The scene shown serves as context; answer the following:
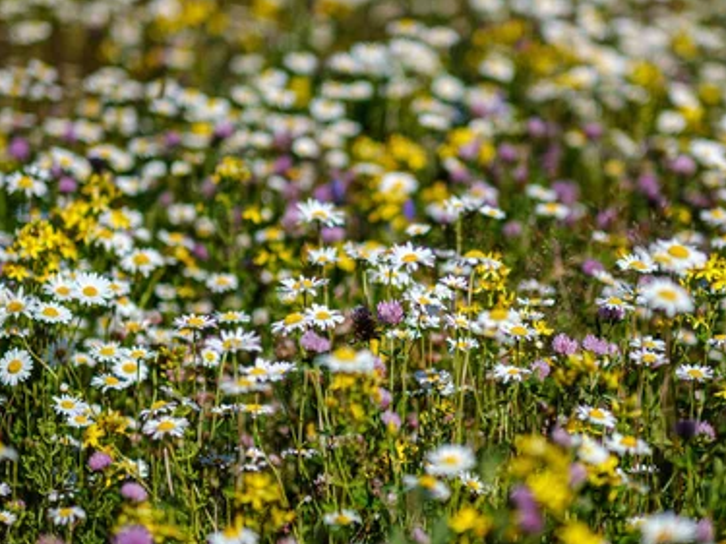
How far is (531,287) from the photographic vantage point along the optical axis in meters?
3.13

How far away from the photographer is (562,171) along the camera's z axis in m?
5.88

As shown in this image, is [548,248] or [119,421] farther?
[548,248]

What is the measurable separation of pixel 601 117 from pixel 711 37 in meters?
1.87

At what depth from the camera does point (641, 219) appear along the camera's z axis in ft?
15.2

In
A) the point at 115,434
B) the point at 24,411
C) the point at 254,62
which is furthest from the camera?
the point at 254,62

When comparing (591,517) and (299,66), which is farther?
(299,66)

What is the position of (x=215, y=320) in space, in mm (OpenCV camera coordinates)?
(-463, 153, 3053)

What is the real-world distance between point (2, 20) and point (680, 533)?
23.1ft

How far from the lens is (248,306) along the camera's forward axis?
4048mm

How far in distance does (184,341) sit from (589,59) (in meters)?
4.55

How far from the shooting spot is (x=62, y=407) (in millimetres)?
2849

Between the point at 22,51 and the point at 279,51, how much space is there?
205cm

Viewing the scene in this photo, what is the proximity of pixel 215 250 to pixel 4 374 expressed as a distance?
5.32ft

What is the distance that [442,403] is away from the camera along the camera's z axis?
263 cm

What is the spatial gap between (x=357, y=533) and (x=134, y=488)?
60 centimetres

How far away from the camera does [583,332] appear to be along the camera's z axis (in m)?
3.39

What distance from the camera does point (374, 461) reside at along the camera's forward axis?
7.99 feet

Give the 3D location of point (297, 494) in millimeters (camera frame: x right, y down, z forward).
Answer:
(-195, 663, 2853)

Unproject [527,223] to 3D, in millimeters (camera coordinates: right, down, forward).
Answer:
(736, -217, 4245)

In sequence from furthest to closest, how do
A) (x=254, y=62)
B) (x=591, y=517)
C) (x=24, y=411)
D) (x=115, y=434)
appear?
(x=254, y=62) > (x=24, y=411) > (x=115, y=434) > (x=591, y=517)

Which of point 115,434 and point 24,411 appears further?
point 24,411

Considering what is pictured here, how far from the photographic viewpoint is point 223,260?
14.1ft
